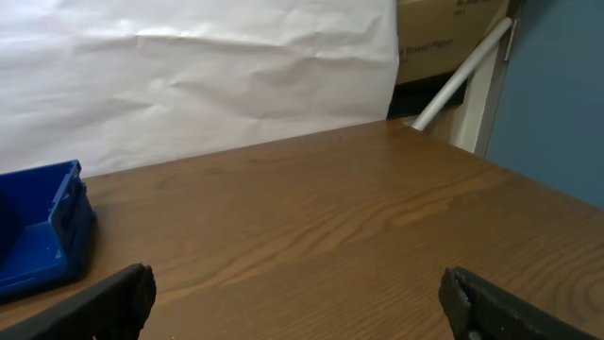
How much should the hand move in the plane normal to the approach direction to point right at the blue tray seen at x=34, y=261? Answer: 12.4 inches to the left, 7.4 inches down
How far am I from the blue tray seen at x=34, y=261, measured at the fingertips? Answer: 16.2 inches
